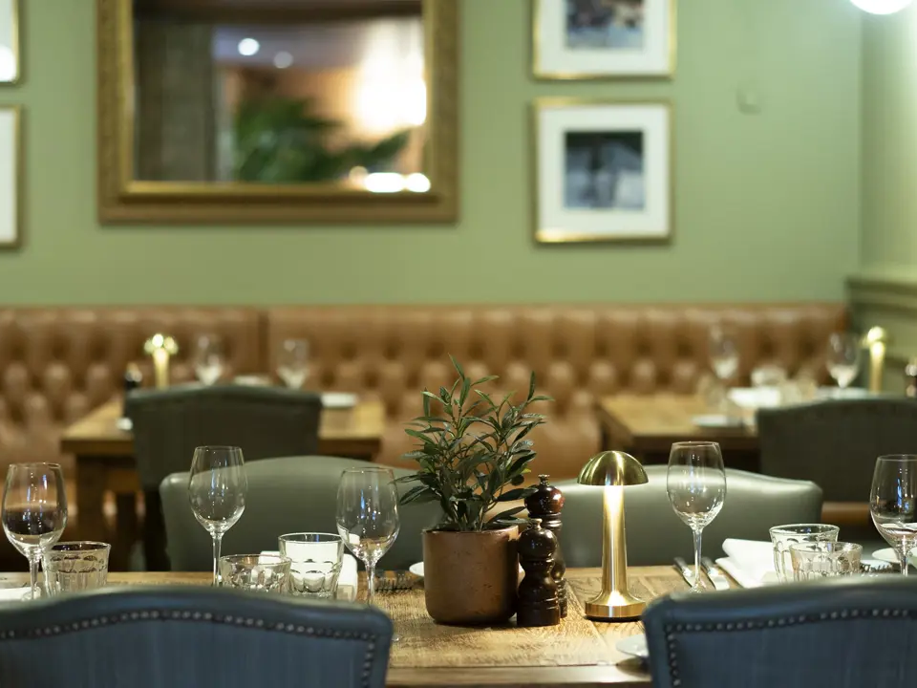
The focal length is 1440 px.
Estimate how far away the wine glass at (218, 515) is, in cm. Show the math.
Endpoints: (217, 446), (217, 585)
True size ≈ 21.4 cm
Size in the image = 585 - 446 = 139 px
Distance from the camera = focal length * true size / size in the image = 1440 * 21.4 / 139 = 221.7 cm
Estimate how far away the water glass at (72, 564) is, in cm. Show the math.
Endpoints: (42, 566), (107, 566)
True size ≈ 9.5 cm
Size in the image = 107 - 42 = 65 px
Distance from the camera = focal length * true size / size in the image = 1440 * 9.5 / 65 = 210.5 cm
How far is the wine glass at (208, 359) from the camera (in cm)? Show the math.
Endpoints: (205, 333), (212, 384)
True size ≈ 18.0 cm
Size in the image = sqrt((212 - 205)^2 + (384 - 333)^2) = 51 px
Distance from the camera = focal length * true size / size in the image = 1440 * 18.0 / 51 = 508.2 cm
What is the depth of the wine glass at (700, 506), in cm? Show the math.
Endpoints: (696, 441), (696, 588)
True size ≈ 21.9 cm
Size in the image = 588 - 441 = 147 px
Distance from the camera = focal length * true size / size in the image = 1440 * 21.9 / 147 = 214.5 cm
